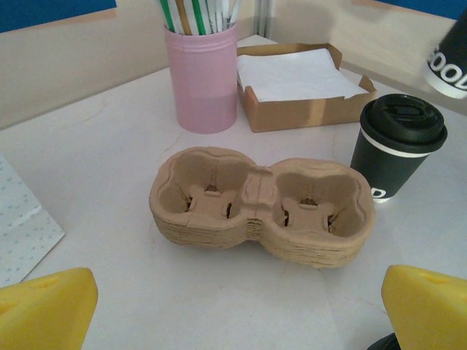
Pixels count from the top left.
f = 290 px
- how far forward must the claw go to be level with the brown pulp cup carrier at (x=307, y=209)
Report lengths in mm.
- Approximately 201 millimetres.
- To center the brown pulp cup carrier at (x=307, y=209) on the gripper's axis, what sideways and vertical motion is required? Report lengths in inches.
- Right by 3.1 inches, down by 4.0 inches.
